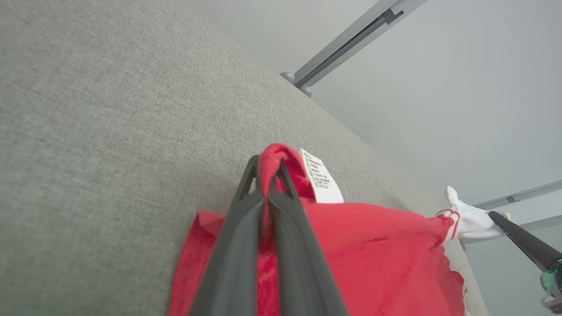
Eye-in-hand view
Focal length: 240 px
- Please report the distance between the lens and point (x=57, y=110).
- about 4.1 inches
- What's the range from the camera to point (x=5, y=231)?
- about 3.1 inches
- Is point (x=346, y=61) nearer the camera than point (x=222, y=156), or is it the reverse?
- point (x=222, y=156)
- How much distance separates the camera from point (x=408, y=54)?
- about 22.3 inches
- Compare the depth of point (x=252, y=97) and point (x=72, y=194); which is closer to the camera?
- point (x=72, y=194)
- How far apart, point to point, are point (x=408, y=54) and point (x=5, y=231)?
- about 27.0 inches
